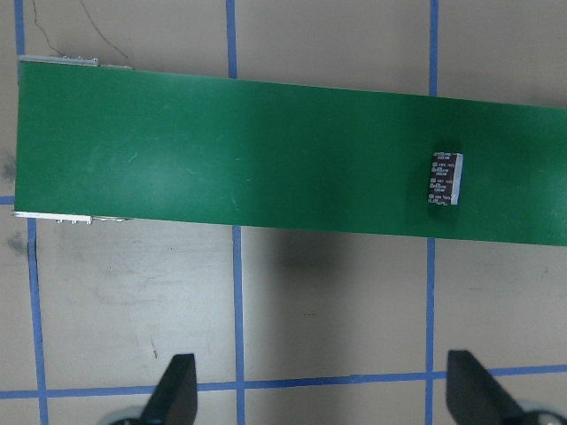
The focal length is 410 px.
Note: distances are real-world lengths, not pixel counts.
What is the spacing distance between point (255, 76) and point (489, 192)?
0.295m

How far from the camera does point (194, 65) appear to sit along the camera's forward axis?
0.482 meters

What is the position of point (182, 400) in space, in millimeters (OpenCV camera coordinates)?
(-33, 59, 127)

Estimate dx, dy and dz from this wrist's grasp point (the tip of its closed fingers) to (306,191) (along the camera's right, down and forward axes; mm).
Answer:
(9, -79, 267)

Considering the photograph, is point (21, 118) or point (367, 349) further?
point (367, 349)

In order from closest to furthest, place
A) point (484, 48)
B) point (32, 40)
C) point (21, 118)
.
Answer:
point (21, 118) < point (32, 40) < point (484, 48)

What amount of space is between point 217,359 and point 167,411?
1.370ft

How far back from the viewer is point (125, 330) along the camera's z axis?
0.497 metres

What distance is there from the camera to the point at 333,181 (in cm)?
42.9

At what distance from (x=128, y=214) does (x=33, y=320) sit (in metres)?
0.206

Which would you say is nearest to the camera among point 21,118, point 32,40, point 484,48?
point 21,118

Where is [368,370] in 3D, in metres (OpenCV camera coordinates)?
(0.103, 0.201, 0.519)

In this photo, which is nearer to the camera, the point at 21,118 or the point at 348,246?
the point at 21,118

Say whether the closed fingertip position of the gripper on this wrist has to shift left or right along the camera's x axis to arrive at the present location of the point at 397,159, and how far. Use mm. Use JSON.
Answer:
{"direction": "right", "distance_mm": 104}

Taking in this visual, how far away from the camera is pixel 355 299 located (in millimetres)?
512

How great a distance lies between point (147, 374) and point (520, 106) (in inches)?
20.82

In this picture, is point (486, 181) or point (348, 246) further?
point (348, 246)

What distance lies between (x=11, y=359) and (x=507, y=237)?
1.942 feet

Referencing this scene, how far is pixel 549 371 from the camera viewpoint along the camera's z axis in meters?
0.534

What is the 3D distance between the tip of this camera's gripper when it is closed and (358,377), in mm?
397

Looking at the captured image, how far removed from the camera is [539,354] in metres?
0.532

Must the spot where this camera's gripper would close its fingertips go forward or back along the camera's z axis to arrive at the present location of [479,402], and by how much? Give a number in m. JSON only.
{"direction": "back", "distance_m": 0.040}

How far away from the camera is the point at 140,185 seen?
416 millimetres

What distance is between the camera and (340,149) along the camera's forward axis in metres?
0.428

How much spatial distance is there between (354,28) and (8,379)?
59.5 centimetres

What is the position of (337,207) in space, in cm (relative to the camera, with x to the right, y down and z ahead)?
(5.3, -0.4, 43.0)

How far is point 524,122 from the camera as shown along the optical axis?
17.34 inches
